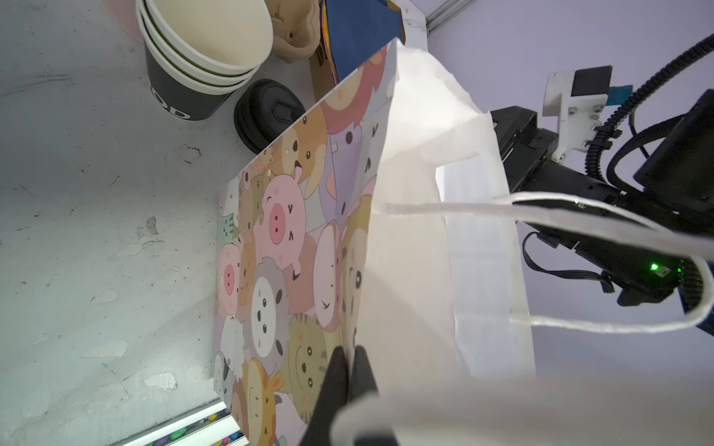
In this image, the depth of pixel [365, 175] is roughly 9.6 centimeters.
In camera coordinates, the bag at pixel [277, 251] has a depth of 16.7 centimeters.
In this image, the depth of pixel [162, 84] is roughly 23.0 centimeters.
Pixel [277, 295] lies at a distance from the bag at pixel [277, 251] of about 2.6 centimeters.
